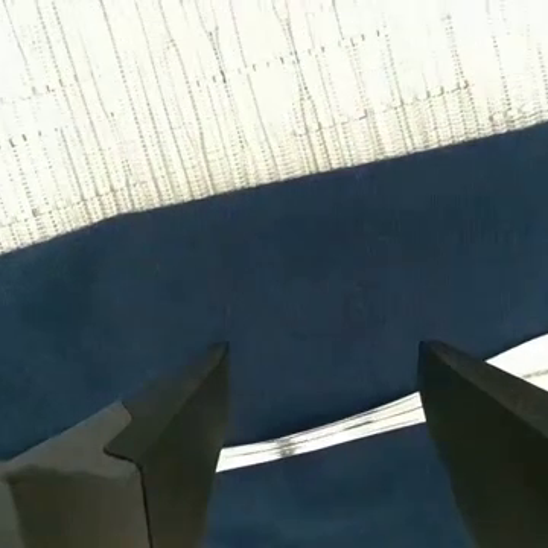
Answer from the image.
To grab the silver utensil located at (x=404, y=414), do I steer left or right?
Easy: right.
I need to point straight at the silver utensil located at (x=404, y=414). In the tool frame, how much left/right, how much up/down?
It's 2.6 cm to the right and 3.3 cm down.
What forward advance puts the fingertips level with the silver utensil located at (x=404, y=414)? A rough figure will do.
About 1 inch.
